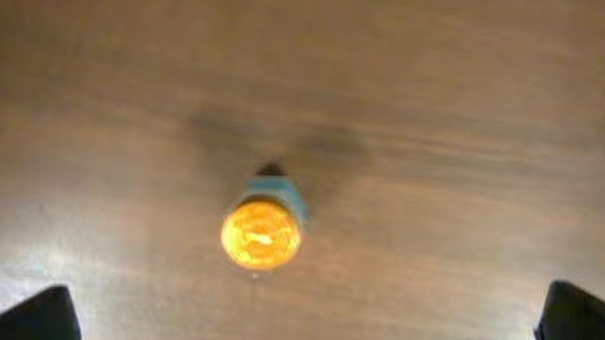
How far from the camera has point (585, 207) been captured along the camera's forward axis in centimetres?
29.8

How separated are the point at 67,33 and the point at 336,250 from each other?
211 mm

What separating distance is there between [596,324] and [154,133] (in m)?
0.263

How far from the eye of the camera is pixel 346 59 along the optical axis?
28.1 cm

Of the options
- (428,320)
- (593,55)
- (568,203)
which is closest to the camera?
(593,55)

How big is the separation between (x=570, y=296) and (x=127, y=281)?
0.291 metres

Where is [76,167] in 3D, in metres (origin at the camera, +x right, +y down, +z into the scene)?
(-0.141, -0.002, 0.303)

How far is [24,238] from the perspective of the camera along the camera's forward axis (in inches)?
12.47

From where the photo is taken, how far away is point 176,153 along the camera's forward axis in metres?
0.298

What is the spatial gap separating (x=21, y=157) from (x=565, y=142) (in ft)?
1.107

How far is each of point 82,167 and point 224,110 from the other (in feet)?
0.320

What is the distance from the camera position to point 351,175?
29.8 cm

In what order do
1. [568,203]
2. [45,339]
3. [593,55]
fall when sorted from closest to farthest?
[45,339] < [593,55] < [568,203]

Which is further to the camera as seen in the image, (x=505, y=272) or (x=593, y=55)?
(x=505, y=272)

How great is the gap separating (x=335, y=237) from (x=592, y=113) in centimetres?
17.4

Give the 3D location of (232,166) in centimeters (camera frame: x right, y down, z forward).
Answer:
(-4.3, -0.3, 29.9)

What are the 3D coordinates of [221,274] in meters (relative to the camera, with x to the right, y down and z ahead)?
(-0.053, 0.067, 0.319)

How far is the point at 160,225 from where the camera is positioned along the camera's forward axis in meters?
0.311

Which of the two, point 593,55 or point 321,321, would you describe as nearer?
point 593,55

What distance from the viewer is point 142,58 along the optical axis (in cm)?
28.5

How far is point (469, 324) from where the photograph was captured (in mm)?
321

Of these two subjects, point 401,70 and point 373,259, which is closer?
point 401,70

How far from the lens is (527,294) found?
1.032 feet
